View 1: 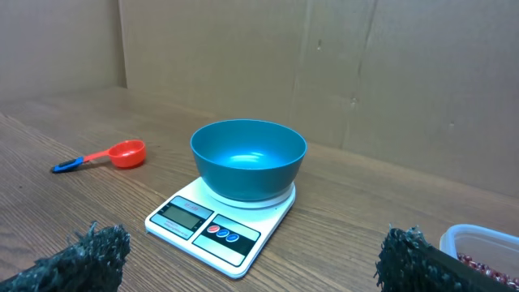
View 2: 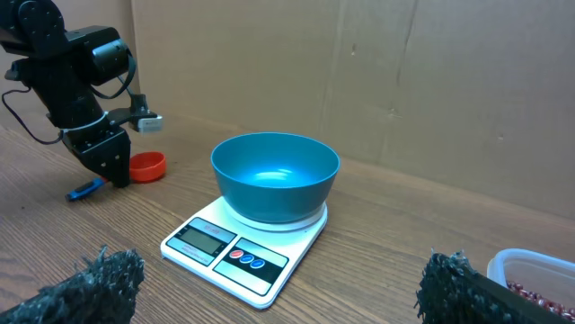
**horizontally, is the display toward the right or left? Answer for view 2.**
Left.

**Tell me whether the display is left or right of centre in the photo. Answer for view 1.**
Left.

